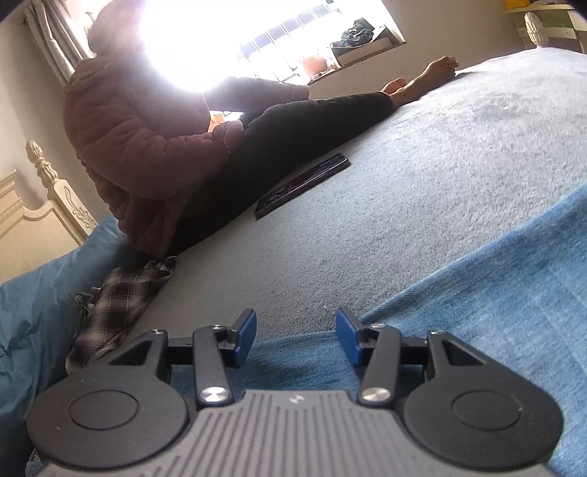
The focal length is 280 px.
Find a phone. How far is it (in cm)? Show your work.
Position in the image: (301, 185)
Opposite edges: (254, 211), (346, 157)
Size in pixels = sqrt((346 - 254)^2 + (211 - 157)^2) = 107 px
Real size ≈ 15.8 cm
Depth = focal length * real size / size in pixels = 280 * 15.8 / 107 = 41.3 cm
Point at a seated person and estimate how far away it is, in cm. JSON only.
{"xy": [147, 147], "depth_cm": 41.5}
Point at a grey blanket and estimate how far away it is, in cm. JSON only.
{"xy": [422, 176], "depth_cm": 23.5}
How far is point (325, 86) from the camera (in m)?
1.164
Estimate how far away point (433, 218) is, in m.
0.185
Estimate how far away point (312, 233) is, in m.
0.270
